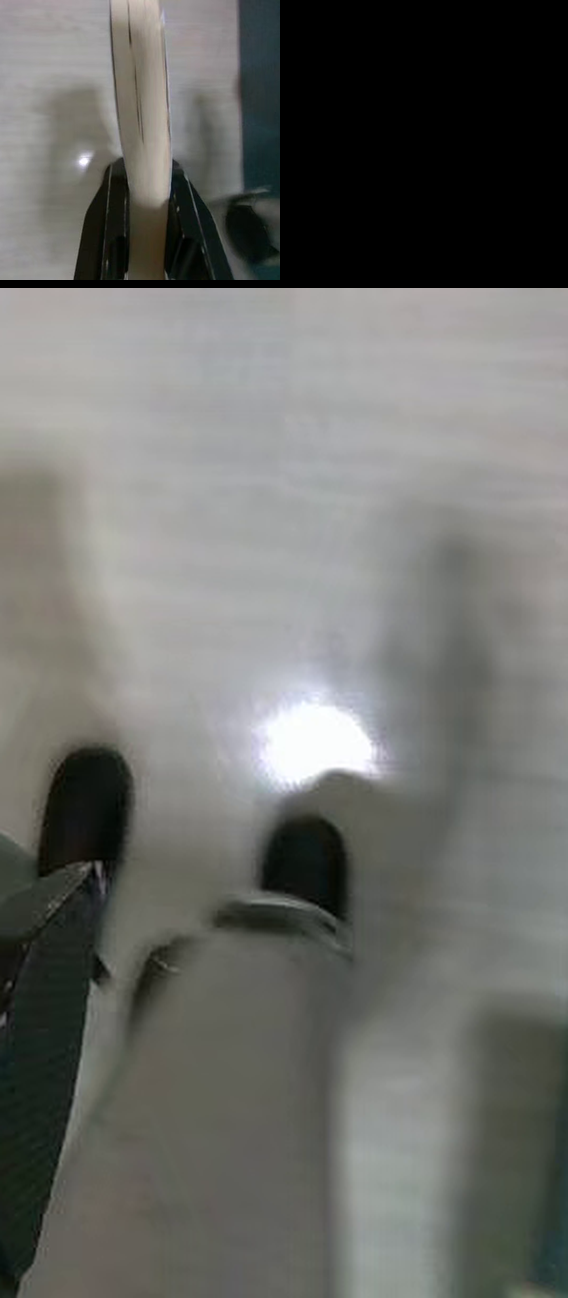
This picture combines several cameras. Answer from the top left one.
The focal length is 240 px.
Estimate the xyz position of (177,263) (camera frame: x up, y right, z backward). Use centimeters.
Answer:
(-3.5, 1.1, -6.8)

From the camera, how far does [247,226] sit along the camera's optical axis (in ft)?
1.15

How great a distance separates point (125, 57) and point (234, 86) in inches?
28.13

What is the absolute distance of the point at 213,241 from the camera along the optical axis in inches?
2.57

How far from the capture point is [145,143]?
68 mm

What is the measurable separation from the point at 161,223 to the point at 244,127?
2.339 ft

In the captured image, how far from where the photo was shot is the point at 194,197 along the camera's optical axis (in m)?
0.08

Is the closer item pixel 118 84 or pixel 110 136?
pixel 118 84

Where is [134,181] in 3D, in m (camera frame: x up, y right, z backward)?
(-0.012, -0.002, -0.071)

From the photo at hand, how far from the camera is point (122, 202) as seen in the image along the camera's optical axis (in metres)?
0.07

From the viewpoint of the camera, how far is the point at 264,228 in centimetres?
33.2

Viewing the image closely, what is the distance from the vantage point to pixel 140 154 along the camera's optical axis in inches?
2.70

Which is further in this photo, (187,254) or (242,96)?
(242,96)

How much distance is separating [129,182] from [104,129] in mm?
517

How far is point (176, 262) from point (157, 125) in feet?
0.13

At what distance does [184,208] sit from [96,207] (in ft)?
0.09

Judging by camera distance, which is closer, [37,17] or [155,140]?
[155,140]

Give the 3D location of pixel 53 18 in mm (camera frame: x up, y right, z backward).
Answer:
(289, -206, -548)

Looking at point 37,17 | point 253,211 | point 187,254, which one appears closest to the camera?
point 187,254

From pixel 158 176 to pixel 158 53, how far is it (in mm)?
35

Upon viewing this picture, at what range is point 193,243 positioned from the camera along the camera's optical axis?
0.06m

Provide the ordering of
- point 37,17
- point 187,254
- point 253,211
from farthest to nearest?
point 37,17
point 253,211
point 187,254

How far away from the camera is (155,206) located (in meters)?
0.07
